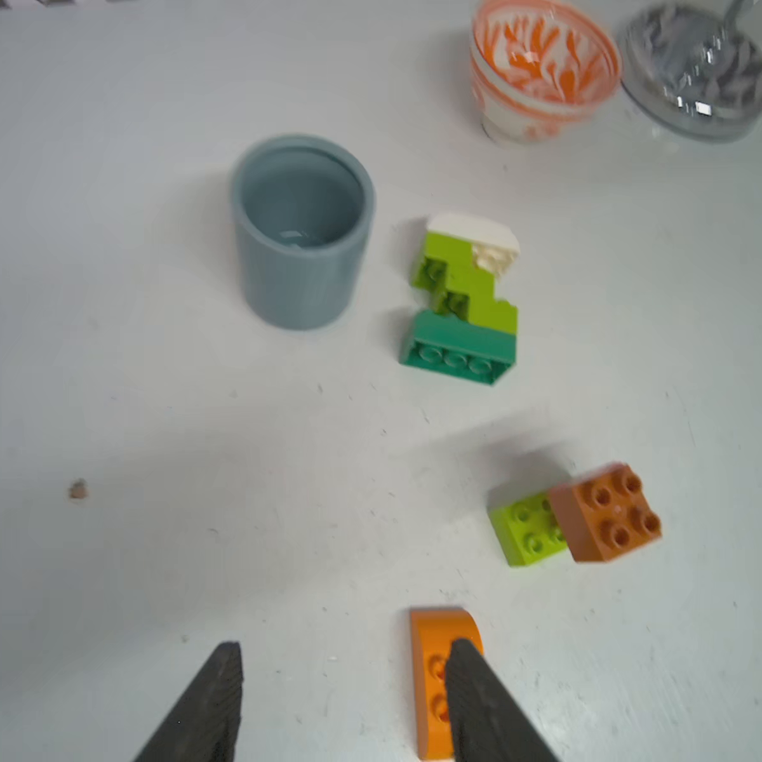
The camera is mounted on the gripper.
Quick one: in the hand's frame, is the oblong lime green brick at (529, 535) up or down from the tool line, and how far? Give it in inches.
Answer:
Down 2.9 in.
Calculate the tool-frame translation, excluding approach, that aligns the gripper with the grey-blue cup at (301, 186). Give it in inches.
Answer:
Left 0.5 in; up 3.4 in.
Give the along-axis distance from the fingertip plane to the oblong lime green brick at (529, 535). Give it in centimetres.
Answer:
11.6 cm.
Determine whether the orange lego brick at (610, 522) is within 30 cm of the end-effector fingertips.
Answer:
Yes.
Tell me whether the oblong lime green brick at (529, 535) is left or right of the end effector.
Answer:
Right.
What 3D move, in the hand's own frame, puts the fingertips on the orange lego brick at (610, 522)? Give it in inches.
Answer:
Right 4.8 in; down 1.3 in; forward 3.1 in.
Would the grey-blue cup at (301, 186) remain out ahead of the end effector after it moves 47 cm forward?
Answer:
No.
